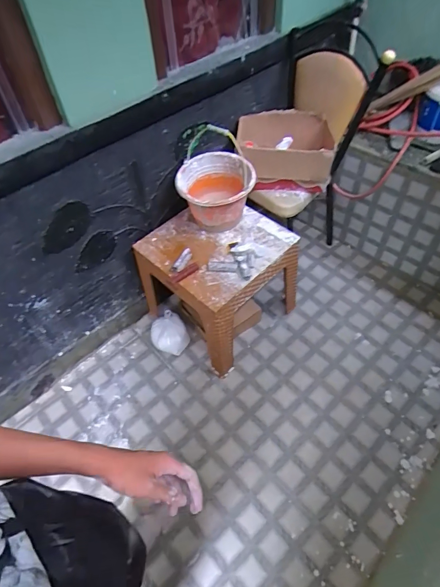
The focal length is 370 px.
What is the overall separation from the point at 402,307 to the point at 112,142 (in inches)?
53.32

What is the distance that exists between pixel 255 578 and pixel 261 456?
0.350 metres

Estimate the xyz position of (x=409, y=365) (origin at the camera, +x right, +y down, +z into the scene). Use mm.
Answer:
(757, 286, 1499)

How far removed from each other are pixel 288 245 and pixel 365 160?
0.522 metres

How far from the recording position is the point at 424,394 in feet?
4.688

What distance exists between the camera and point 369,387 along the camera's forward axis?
1.469m

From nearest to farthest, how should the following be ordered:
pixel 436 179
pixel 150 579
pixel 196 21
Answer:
1. pixel 196 21
2. pixel 150 579
3. pixel 436 179

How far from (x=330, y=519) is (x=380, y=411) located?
0.418m

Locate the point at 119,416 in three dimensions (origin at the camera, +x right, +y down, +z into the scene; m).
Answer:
(-0.395, 0.481, 1.475)

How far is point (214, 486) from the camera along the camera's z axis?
4.303 ft

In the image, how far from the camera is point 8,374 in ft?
4.525

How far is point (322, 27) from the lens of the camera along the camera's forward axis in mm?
1279

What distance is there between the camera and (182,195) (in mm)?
1262

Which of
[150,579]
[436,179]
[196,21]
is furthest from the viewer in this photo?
[436,179]

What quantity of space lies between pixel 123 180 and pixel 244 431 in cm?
100.0

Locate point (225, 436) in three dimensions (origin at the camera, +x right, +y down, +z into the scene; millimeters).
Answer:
(21, 533, 1410)

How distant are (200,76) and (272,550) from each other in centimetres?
148.9

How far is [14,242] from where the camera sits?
111.4 centimetres

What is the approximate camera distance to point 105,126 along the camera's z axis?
1.016m

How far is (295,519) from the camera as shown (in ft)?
4.086

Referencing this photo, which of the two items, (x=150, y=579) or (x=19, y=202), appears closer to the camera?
(x=19, y=202)

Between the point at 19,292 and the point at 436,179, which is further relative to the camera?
the point at 436,179

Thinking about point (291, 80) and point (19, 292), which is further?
point (291, 80)
